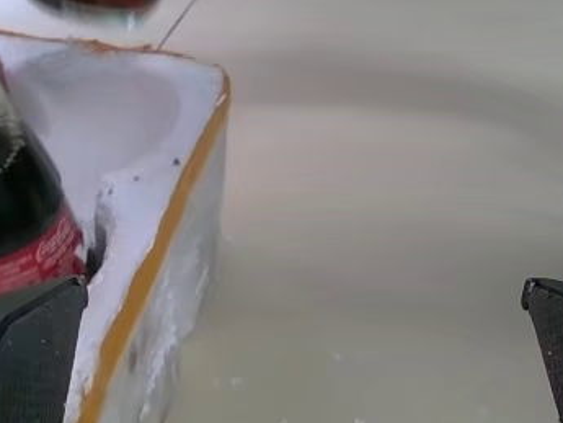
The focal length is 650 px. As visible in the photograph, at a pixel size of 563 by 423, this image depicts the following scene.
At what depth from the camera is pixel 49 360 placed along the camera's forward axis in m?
0.084

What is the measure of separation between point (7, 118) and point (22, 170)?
0.015 m

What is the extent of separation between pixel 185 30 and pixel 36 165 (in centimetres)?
35.1

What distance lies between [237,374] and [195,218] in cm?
7.3

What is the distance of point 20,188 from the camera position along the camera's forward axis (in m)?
0.177

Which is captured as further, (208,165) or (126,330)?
(208,165)

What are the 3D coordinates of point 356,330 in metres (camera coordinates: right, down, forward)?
(0.034, 0.054, 0.294)

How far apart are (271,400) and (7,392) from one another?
8.11 inches

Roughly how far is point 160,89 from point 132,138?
0.029m

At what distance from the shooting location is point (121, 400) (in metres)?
0.193

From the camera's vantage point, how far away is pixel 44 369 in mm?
82

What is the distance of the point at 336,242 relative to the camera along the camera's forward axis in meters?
0.336

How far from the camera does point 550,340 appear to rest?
0.097m

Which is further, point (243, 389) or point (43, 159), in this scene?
point (243, 389)

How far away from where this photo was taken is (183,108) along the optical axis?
0.829 feet

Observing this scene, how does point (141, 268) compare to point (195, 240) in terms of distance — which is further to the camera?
point (195, 240)

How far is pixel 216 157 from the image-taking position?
26.7 cm

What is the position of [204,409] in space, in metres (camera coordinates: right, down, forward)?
(-0.032, 0.082, 0.262)

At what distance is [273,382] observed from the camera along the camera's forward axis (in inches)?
10.72

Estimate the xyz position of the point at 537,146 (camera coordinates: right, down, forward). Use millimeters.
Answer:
(156, -40, 406)

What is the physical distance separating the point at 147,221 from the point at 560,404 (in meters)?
0.141
